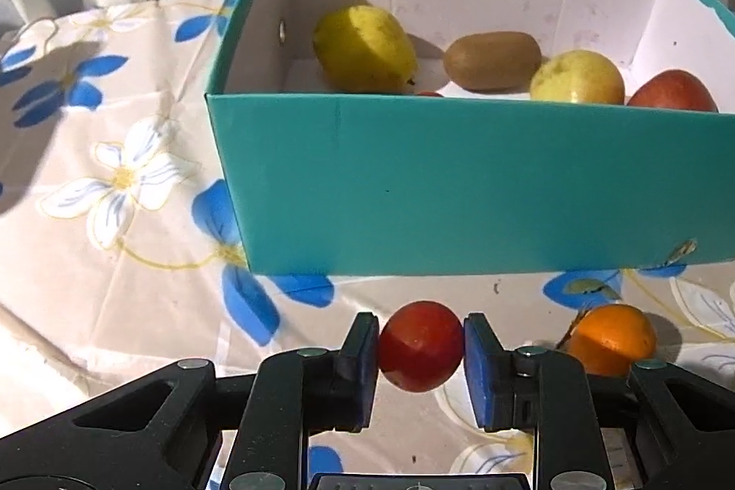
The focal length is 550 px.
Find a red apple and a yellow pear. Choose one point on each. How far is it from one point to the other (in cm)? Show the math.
Red apple: at (676, 88), depth ≈ 29.9 cm
Yellow pear: at (364, 52), depth ≈ 34.0 cm
Offset across the image ≈ 19.2 cm
Depth offset = 34.0 - 29.9 = 4.1 cm
Total distance = √(offset across the image² + depth offset²) = √(19.2² + 4.1²) = 19.6 cm
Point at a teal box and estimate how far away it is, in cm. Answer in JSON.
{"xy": [340, 183], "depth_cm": 22.2}
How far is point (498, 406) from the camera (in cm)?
10.0
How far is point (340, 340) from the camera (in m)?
0.245
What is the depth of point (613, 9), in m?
0.389
